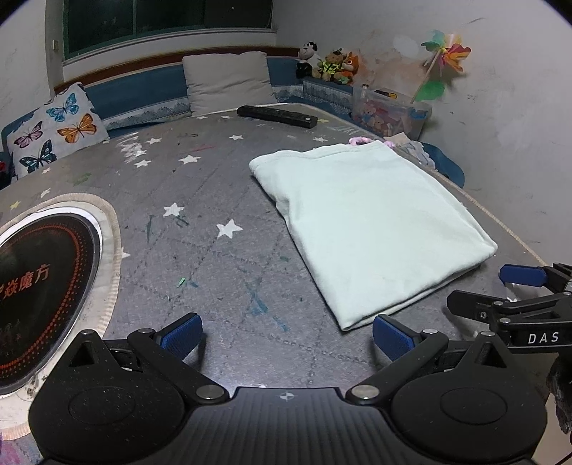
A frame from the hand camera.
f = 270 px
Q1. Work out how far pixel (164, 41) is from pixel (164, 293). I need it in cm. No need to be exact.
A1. 251

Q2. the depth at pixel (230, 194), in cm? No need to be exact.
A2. 28

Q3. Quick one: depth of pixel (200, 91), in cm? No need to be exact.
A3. 141

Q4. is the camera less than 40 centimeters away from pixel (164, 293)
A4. yes

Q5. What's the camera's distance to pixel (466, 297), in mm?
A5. 157

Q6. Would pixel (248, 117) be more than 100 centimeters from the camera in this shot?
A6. no

